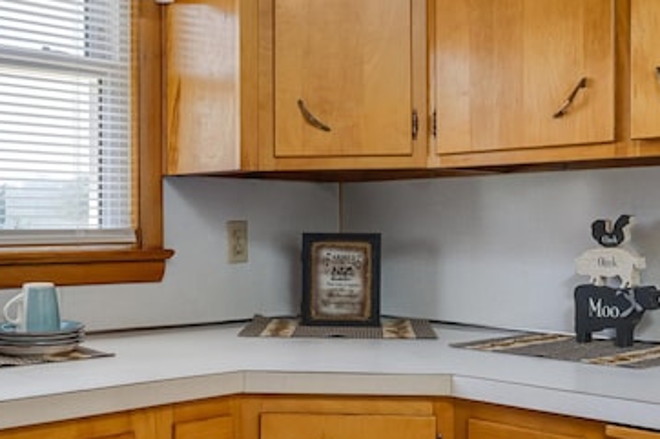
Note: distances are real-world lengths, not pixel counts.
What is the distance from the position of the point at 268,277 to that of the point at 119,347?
659mm

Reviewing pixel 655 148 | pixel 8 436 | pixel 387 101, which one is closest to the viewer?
pixel 8 436

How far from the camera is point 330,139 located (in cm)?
208

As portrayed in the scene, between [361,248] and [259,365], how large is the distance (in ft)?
2.11

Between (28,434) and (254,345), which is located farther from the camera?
(254,345)

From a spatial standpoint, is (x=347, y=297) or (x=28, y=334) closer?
(x=28, y=334)

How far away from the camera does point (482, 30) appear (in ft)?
6.37

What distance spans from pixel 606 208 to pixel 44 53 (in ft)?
4.54

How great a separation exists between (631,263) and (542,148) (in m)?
0.35

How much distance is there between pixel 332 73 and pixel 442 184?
546mm

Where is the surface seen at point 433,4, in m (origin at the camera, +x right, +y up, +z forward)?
(0.23, 0.48, 2.02)

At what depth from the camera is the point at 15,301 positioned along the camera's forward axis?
1.88 meters

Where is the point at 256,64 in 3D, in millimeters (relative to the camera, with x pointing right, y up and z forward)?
(-172, 360, 2086)

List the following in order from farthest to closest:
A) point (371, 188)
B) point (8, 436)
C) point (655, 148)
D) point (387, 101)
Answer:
1. point (371, 188)
2. point (387, 101)
3. point (655, 148)
4. point (8, 436)

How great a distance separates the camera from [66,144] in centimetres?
217

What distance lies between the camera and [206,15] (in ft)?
7.12

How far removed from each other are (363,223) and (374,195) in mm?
92

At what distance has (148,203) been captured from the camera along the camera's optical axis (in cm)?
229

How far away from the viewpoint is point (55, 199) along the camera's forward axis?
2.15 m

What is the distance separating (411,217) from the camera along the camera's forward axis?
8.34ft

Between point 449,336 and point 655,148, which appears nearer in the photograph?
point 655,148

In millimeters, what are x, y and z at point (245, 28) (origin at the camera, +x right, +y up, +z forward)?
(-196, 442, 2076)

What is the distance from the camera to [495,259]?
233cm
